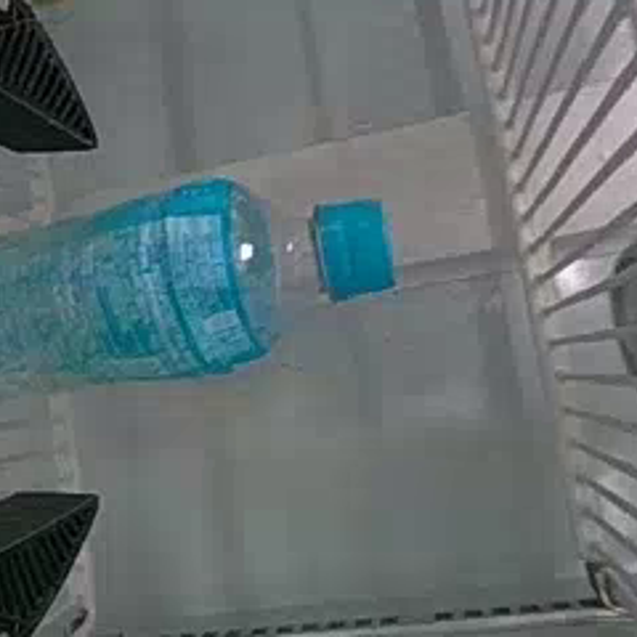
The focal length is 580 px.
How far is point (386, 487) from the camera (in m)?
0.345
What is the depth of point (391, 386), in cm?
34.8
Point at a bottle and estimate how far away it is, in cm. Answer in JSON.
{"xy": [141, 293], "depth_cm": 16.7}
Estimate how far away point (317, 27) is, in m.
0.369
